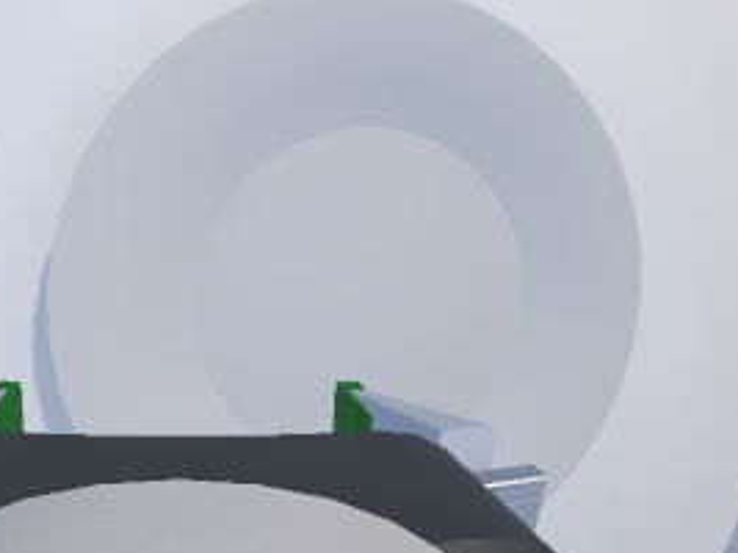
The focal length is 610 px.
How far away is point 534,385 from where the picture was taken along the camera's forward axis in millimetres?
240

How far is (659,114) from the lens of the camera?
9.96 inches

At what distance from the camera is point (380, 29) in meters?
0.19

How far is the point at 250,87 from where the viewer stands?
18.7 centimetres

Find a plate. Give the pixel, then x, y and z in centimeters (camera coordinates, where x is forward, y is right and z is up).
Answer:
(349, 230), at (21.3, -0.7, 1.6)

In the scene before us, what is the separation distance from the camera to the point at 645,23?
24.6cm

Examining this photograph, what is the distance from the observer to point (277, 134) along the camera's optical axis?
0.653ft

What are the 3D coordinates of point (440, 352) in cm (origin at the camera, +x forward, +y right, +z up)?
(23.1, 2.8, -2.8)

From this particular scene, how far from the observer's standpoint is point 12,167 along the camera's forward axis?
0.18 meters

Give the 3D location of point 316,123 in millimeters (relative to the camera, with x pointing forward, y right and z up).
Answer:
(203, -17, 52)

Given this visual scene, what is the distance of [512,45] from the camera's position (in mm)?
204
